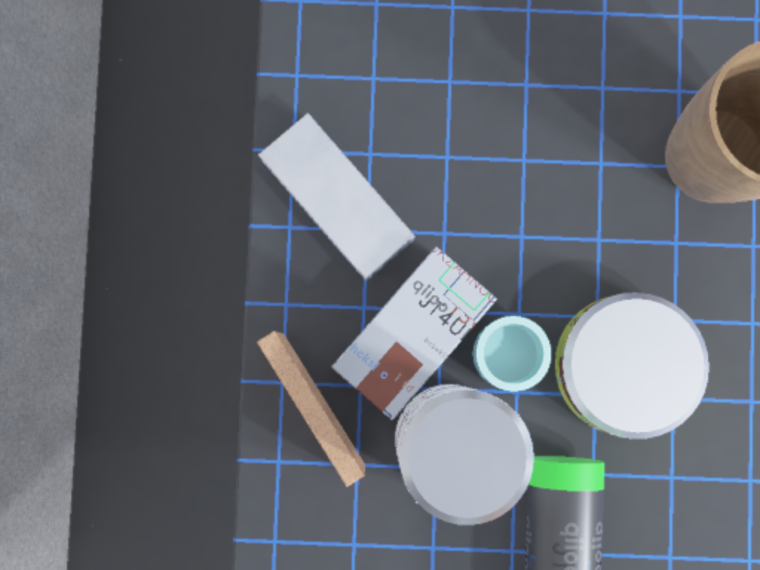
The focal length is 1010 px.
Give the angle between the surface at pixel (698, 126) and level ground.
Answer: Approx. 88°.
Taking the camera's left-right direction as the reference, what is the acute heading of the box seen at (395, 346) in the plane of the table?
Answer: Approx. 49°.
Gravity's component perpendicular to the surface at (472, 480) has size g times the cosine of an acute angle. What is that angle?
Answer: Approx. 0°.
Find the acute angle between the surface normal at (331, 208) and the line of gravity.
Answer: Approx. 0°.
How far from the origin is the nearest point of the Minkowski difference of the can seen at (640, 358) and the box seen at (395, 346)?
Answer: Approx. 4.8 cm.
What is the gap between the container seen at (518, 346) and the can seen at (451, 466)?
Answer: Approx. 0.8 cm.
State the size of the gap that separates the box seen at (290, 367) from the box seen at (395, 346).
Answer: Approx. 1.5 cm.
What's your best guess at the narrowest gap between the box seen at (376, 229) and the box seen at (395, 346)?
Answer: Approx. 1.4 cm.
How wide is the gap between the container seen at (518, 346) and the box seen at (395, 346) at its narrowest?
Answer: Approx. 0.7 cm.
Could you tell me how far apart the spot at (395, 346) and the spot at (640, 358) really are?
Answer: Approx. 14.2 cm.
